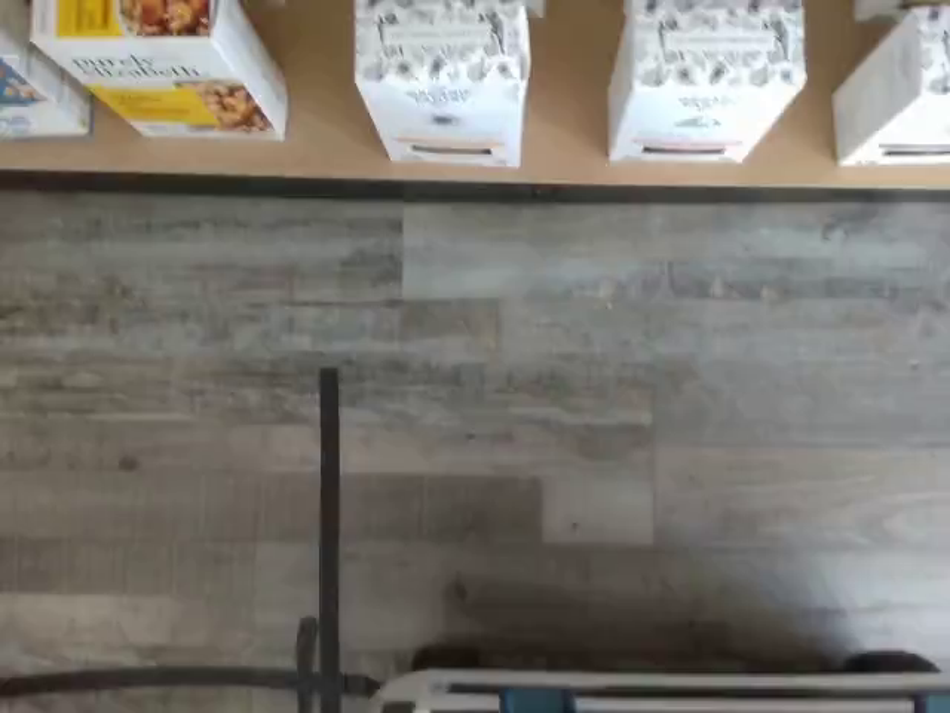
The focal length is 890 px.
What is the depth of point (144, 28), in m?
0.628
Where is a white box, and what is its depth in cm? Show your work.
Location: (443, 66)
Endpoints: (356, 83), (527, 83)
Size in the image = 527 − 356 = 171 px
Actual size ≈ 12.2 cm
Distance = focal length × actual size ÷ size in the image = 890 × 12.2 ÷ 171 = 63.5 cm
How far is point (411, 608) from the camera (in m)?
0.855
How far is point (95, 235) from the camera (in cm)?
89.9
